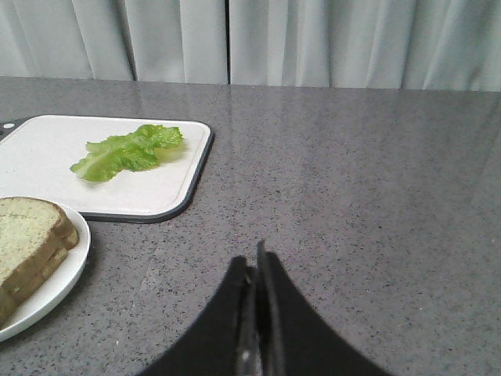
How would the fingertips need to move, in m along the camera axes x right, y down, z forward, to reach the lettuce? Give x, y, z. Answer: -0.154, -0.070, 0.405
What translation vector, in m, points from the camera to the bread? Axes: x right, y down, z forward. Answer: -0.193, 0.051, 0.360
